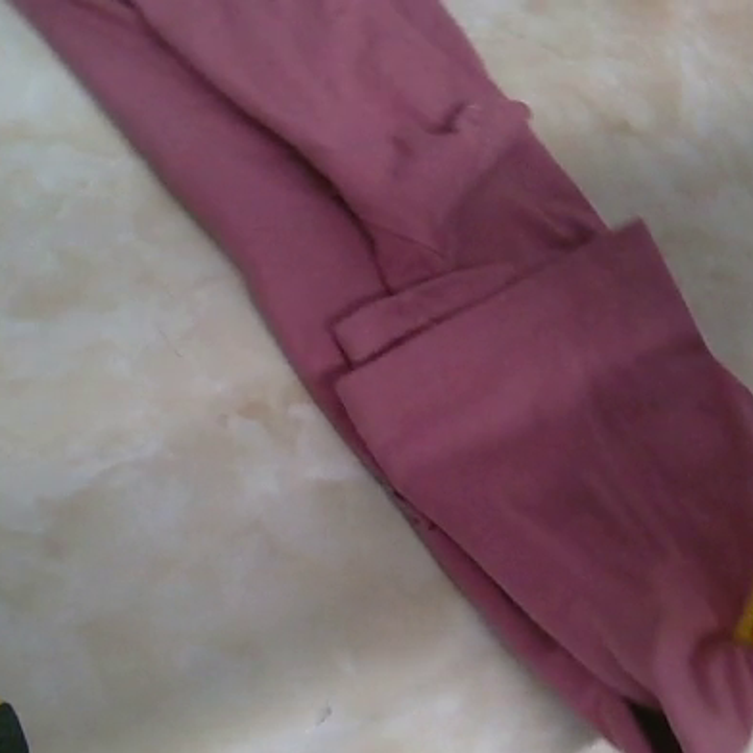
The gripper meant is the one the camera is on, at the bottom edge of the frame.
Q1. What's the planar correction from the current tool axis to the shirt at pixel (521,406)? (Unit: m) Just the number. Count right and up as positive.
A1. [+0.046, -0.032]

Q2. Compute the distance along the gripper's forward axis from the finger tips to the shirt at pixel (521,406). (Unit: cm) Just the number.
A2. 19.6

